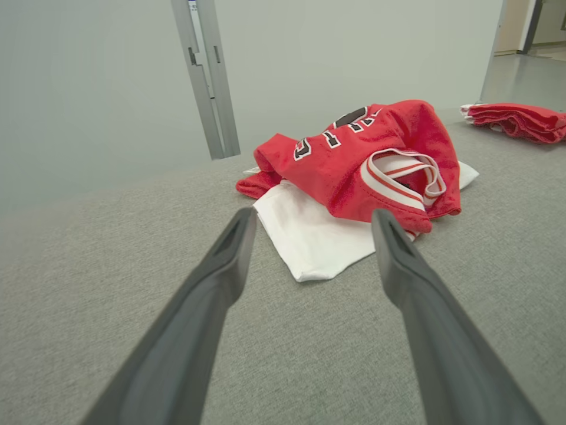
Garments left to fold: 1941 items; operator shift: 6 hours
Of the two, pixel (123, 186) and pixel (534, 242), which one is farther back?
=> Pixel (123, 186), it's more distant.
How much is the distance from pixel (534, 242) to pixel (415, 139)? No need to be exact.
=> Around 149 mm, point to point.
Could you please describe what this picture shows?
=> Two dark gripper fingers point towards a crumpled red garment with white trim lying on a white cloth, with another red cloth bundle to the right on a grey surface.
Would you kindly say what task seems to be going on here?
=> A gripper seems to be handling or folding clothes on a flat surface.
How far is pixel (210, 37) to the garment at (352, 171)? No need to be exact.
=> I get 556 mm.
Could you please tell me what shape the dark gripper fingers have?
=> Long and narrow
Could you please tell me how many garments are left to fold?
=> 1941 items
Which is the more distant of the garment at (352, 171) and pixel (217, 188)?
=> Pixel (217, 188) is deeper.
